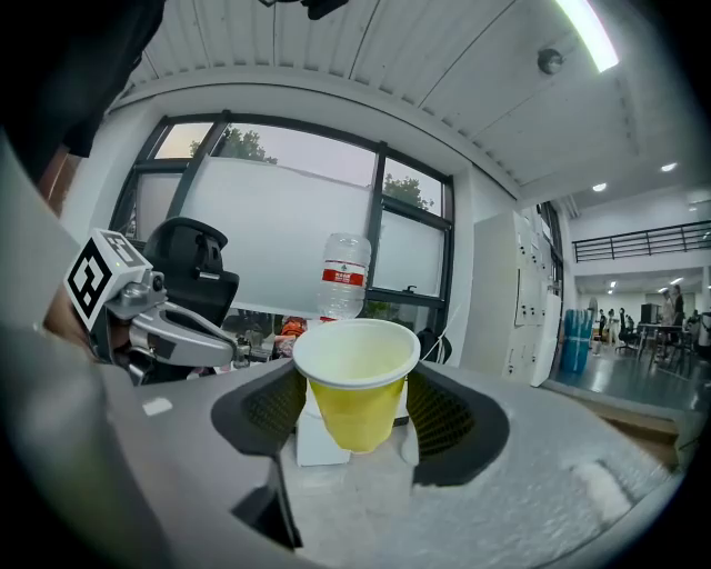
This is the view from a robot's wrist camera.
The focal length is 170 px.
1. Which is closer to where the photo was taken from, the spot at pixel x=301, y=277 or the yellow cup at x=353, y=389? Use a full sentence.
The nearer to the camera, of the spot at pixel x=301, y=277 and the yellow cup at x=353, y=389, is the yellow cup at x=353, y=389.
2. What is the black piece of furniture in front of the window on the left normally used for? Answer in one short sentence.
It is a chair, used for sitting on.
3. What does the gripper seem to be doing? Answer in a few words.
Holding a cup
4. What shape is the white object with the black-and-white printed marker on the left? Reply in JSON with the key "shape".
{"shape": "cube"}
